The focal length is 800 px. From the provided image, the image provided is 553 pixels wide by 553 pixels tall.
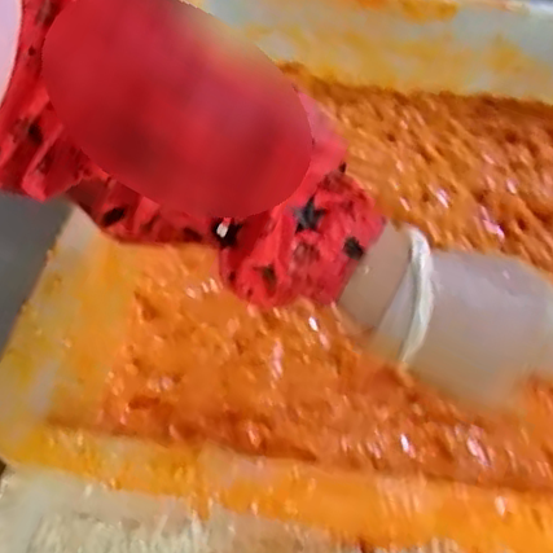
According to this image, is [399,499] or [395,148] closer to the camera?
[399,499]

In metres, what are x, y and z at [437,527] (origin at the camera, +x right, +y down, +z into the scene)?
(0.074, 0.115, 0.381)

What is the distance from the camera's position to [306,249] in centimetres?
37.4

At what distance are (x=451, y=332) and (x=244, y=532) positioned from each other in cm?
14.7

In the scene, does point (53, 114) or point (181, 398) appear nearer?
point (53, 114)

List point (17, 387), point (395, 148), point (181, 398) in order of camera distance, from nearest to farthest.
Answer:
point (17, 387) → point (181, 398) → point (395, 148)

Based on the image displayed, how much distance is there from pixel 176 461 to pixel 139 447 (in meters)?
0.020

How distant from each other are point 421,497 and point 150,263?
287 mm

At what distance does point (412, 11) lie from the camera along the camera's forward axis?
703 millimetres

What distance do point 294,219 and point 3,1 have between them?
154 millimetres

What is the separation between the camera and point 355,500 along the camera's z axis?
38.0 centimetres

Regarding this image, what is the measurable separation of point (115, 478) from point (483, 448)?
234 millimetres

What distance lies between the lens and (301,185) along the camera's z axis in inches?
14.38

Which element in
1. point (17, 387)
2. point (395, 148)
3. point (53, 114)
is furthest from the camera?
point (395, 148)

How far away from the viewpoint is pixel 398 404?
1.714ft

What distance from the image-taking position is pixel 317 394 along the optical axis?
0.523m

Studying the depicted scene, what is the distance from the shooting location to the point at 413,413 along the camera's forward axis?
52.1 centimetres

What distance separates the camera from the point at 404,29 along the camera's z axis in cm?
71.8

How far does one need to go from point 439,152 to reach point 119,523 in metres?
0.428

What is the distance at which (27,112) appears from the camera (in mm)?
351

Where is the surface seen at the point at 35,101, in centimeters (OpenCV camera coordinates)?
(-10.6, -7.8, 35.0)

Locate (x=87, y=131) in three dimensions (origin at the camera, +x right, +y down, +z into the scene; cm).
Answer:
(-8.9, -6.9, 37.5)
